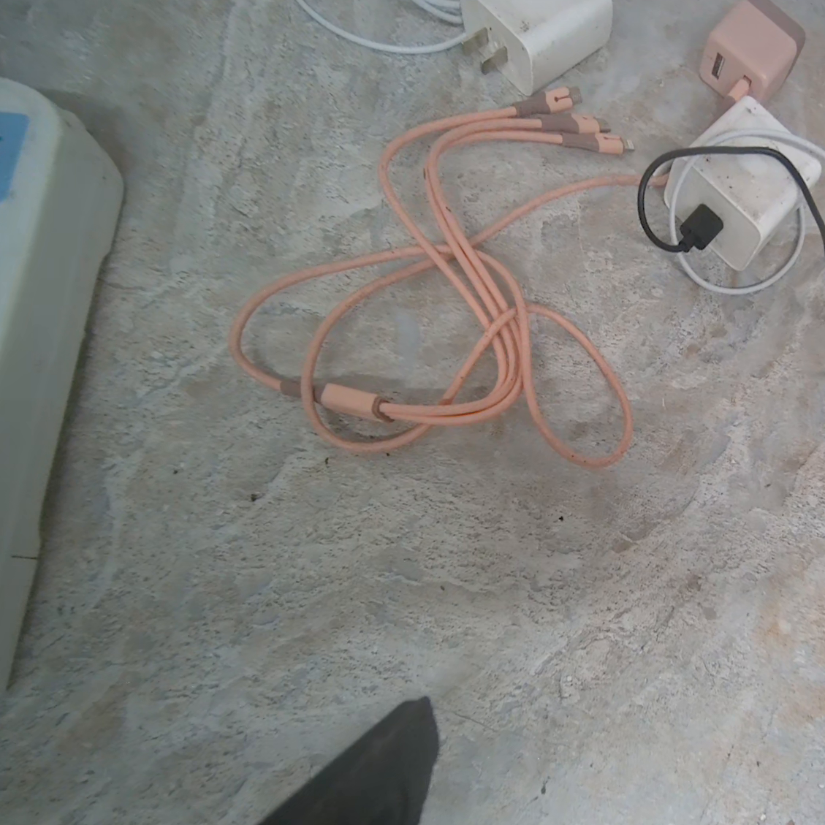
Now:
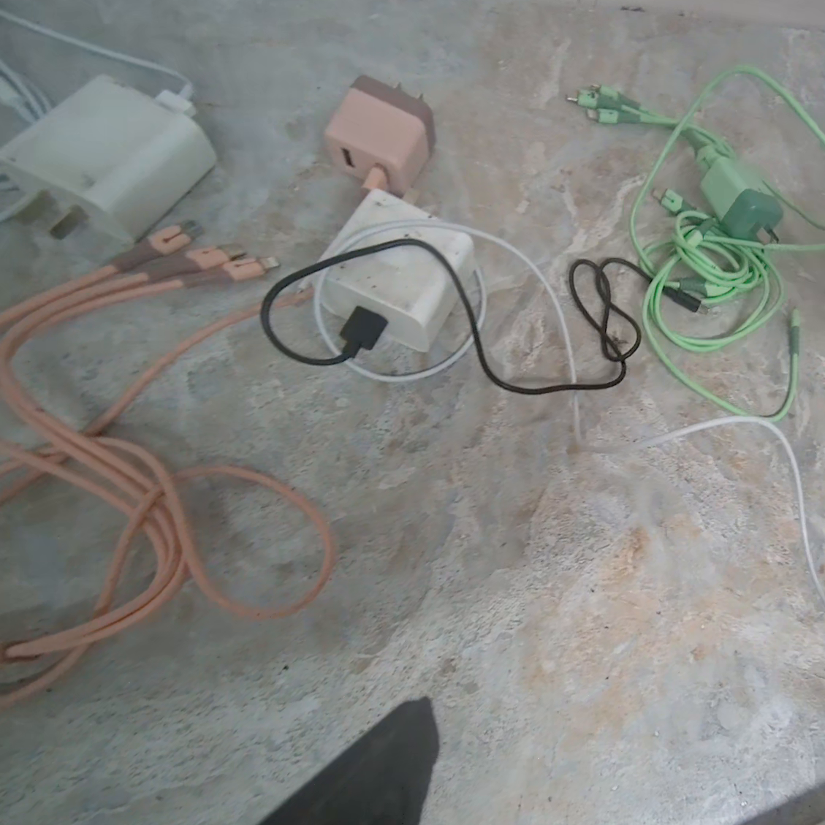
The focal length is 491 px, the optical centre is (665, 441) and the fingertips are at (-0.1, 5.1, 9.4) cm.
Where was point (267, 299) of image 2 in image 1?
[648, 170]
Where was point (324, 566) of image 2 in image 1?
[621, 438]
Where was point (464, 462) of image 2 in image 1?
[749, 390]
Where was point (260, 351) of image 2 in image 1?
[602, 221]
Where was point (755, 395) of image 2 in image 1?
out of view
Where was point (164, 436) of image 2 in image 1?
[514, 271]
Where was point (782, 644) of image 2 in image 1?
out of view
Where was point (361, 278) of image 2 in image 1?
[721, 175]
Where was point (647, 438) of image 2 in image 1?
out of view
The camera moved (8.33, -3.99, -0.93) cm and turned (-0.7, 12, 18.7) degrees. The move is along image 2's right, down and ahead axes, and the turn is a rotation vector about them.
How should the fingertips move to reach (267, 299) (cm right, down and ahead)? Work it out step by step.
Same point in image 1: (648, 170)
Lens distortion: small
Without the rotation = (648, 170) rotated by (0.7, -12, -18.7) degrees = (451, 187)
Parallax in x = 451 - 267 = 184 px
Pixels from centre = 451 - 665 = -214 px
Depth = (focal length · move right - pixels from centre · move ahead) / parallax = (491 · 8.33 - (-214) · (-0.93)) / 184 = (4090.03 - 199.02) / 184 = 3891.01 / 184 = 21.1 cm
Right of the camera ≈ -17.1 cm
Down from the camera ≈ -5.8 cm
From the fingertips = (right, down, depth) - fingertips = (-17.1, -5.8, 21.1) - (-0.1, 5.1, 9.4) = (-17.0, -10.9, 11.7) cm
Between the fingers? no
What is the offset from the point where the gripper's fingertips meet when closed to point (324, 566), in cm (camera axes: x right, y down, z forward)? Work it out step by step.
Same point in image 1: (621, 438)
Lens distortion: small
Without the rotation = (621, 438) rotated by (0.7, -12, -18.7) degrees = (516, 464)
Parallax in x = 516 - 324 = 192 px
Pixels from centre = 516 - 665 = -149 px
Depth = (focal length · move right - pixels from centre · move ahead) / parallax = (491 · 8.33 - (-149) · (-0.93)) / 192 = (4090.03 - 138.57) / 192 = 3951.46 / 192 = 20.6 cm
Right of the camera ≈ -14.3 cm
Down from the camera ≈ 4.8 cm
From the fingertips = (right, down, depth) - fingertips = (-14.3, 4.8, 20.6) - (-0.1, 5.1, 9.4) = (-14.2, -0.3, 11.2) cm
Between the fingers? no
